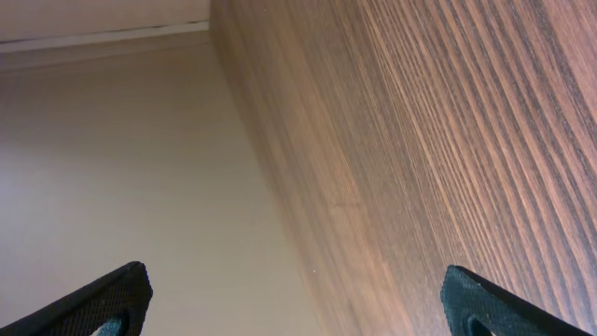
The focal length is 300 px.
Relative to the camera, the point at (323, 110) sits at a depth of 0.363 m.
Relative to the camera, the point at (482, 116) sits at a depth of 0.188 m.
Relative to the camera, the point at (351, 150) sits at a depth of 0.337 m.
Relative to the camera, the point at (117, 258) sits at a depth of 0.580 m.
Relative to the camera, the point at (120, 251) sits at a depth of 0.584 m.
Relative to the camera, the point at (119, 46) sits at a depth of 0.652 m.
